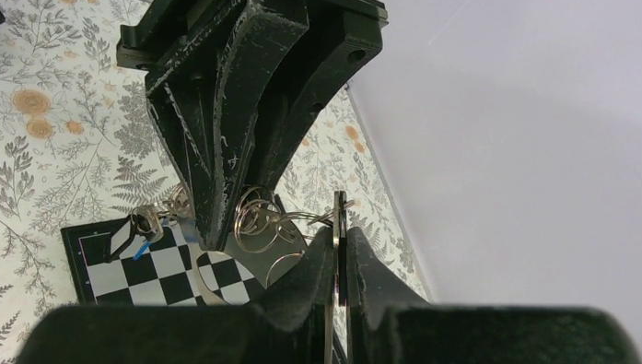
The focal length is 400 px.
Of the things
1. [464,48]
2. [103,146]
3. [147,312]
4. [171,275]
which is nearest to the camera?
[147,312]

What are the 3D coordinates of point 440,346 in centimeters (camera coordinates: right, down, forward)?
(1.0, 1.3, 3.1)

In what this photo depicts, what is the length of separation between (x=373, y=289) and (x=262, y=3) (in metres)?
0.091

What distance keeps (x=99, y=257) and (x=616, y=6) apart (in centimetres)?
82.0

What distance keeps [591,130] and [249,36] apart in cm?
68.2

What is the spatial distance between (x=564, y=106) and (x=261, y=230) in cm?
66.5

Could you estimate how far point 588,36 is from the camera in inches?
24.74

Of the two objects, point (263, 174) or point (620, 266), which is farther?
point (620, 266)

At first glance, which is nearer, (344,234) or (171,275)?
(344,234)

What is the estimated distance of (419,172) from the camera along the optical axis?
884 millimetres

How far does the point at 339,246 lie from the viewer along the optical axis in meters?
0.121

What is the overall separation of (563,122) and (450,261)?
0.345 m

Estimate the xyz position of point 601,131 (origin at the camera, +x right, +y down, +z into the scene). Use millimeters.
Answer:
(452, -82, 614)

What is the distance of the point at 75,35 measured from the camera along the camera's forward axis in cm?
62.3

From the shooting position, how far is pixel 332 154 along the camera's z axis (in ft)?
2.816

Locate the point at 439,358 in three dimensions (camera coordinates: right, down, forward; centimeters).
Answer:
(0.9, 1.4, 3.1)

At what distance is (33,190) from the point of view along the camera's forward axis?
0.487 metres

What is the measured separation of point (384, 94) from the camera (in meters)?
0.961

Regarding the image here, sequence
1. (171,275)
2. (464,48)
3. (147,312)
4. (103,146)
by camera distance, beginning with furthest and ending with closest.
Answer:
(464,48), (103,146), (171,275), (147,312)

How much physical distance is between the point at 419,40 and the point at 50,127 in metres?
0.715

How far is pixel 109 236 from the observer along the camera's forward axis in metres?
0.495

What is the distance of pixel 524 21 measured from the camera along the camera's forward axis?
70.8 centimetres

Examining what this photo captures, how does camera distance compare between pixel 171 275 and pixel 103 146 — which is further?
pixel 103 146
